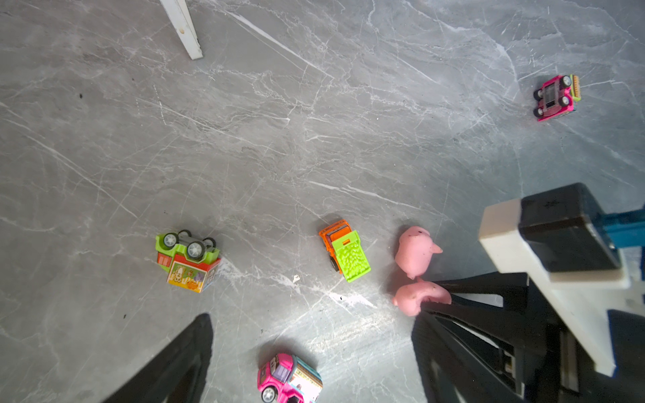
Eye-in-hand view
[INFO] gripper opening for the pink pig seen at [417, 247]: 4 centimeters.
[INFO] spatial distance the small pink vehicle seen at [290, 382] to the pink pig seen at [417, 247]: 16 centimeters.
